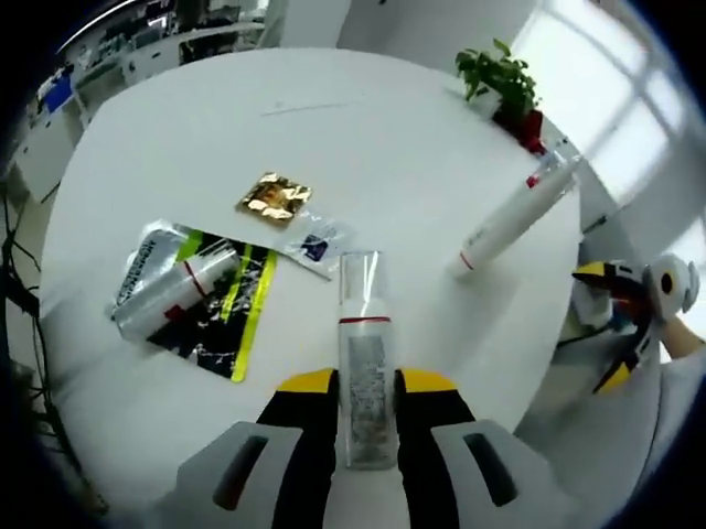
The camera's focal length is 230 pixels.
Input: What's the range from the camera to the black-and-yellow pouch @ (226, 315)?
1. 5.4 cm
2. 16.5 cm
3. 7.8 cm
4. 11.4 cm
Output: 2. 16.5 cm
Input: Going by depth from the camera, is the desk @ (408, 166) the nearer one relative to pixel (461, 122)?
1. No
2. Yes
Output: 2. Yes
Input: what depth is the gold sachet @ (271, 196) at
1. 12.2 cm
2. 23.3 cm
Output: 2. 23.3 cm
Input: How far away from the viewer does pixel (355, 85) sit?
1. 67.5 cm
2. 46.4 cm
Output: 2. 46.4 cm
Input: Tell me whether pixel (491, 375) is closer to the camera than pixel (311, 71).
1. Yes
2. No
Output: 1. Yes
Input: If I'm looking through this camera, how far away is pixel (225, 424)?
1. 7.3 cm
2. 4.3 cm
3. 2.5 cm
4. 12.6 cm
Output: 4. 12.6 cm
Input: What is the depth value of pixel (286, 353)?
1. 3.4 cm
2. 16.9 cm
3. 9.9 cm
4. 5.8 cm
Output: 2. 16.9 cm
